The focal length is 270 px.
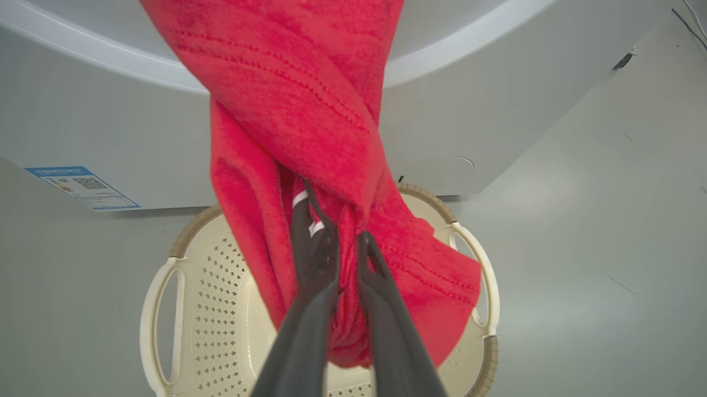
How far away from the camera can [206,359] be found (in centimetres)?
26.2

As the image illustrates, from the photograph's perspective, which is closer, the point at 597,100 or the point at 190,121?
the point at 190,121

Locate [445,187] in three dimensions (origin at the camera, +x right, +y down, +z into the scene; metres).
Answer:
(0.143, -0.014, 0.415)

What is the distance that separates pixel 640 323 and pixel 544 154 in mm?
316

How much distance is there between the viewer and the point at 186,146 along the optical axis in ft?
0.85

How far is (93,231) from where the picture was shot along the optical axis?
37.3 cm

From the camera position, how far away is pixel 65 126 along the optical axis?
0.21 m

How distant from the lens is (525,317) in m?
0.38

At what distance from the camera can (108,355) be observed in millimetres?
312

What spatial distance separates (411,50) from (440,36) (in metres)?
0.02

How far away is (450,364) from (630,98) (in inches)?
33.22

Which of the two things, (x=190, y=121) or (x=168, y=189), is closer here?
(x=190, y=121)

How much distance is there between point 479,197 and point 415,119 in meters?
0.27

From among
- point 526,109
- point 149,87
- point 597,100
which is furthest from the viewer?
point 597,100

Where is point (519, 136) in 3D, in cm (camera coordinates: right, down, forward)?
(19.6, -7.1, 31.3)

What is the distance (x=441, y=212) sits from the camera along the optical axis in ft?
0.91

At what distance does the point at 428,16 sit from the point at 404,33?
0.02 metres

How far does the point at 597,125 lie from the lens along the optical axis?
585 mm

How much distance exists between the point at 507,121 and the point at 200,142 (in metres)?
0.31

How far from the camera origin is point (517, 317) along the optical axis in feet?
1.23

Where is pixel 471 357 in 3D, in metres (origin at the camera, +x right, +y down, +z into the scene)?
(0.103, 0.140, 0.233)

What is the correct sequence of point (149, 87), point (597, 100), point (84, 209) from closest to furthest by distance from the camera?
point (149, 87) < point (84, 209) < point (597, 100)

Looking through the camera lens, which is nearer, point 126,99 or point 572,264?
point 126,99
